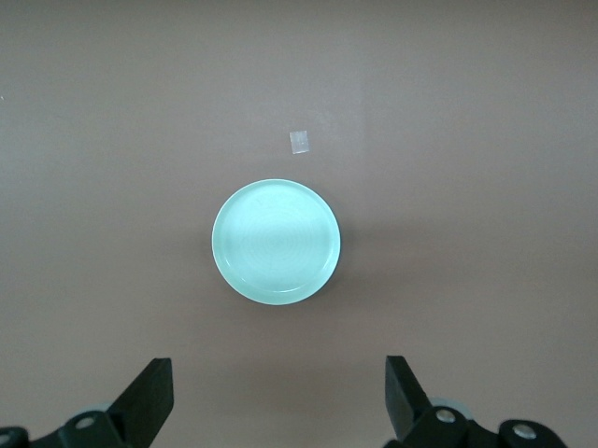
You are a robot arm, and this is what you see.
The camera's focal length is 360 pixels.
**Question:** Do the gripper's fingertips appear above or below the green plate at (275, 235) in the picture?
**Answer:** below

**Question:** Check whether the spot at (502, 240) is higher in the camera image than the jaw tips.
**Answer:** yes

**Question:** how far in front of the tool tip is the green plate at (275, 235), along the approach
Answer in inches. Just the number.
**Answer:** 14.6

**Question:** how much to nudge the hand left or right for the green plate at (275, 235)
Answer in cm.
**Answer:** 3.0 left

